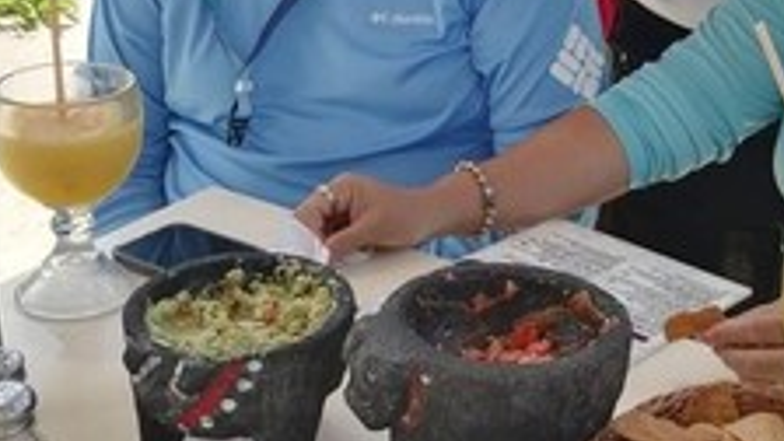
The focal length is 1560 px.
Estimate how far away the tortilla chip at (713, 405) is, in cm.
137.3
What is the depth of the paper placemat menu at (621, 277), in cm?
184.3
